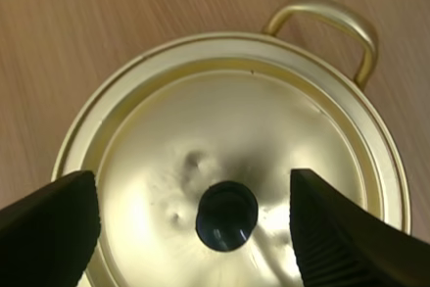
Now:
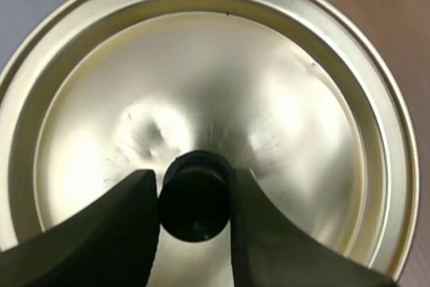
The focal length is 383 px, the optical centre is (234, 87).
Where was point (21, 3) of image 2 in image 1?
out of view
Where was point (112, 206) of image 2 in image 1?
on the gripper
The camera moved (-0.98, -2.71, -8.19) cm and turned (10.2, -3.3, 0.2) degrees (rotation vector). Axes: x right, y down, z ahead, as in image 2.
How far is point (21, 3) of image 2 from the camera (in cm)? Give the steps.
In image 1: out of view, so can't triangulate
Depth: about 41.5 cm
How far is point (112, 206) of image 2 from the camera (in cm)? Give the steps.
In image 1: it moves with the camera, so can't triangulate
Depth: about 9.2 cm
